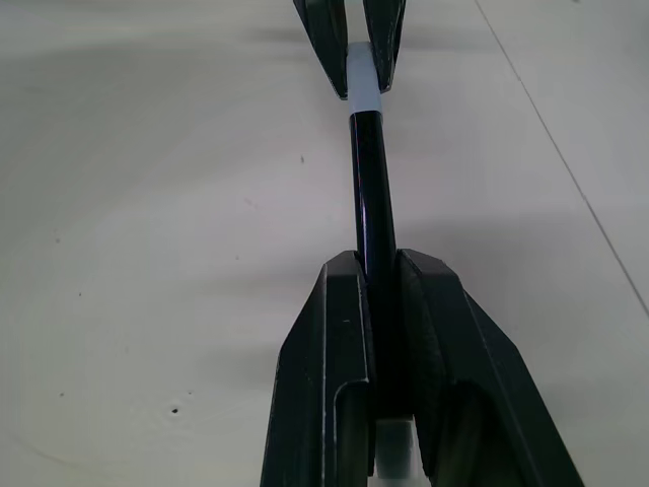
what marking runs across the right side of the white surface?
a thin dark diagonal line
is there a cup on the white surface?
no, no cup
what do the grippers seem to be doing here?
handing over or uncapping a dark pen-like stick
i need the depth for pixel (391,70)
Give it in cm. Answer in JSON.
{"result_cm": 11.8}
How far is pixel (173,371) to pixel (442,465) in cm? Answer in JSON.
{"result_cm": 12.6}
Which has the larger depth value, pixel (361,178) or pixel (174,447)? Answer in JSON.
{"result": "pixel (174,447)"}
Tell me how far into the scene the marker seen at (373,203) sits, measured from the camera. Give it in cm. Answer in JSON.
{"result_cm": 9.6}
